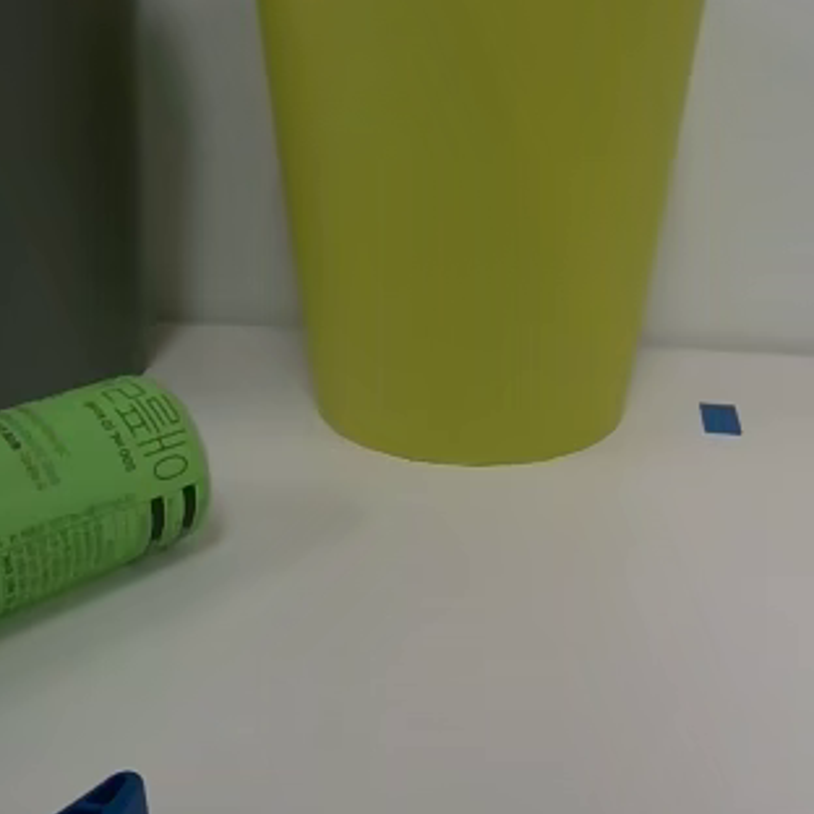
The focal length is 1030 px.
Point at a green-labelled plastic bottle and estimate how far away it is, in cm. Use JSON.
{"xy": [43, 507], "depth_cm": 32.0}
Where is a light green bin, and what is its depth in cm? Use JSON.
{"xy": [476, 152], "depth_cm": 38.9}
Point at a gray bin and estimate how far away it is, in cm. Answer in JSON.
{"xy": [11, 126], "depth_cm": 41.4}
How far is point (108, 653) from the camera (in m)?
0.330
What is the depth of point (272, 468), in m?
0.450
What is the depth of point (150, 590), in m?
0.363
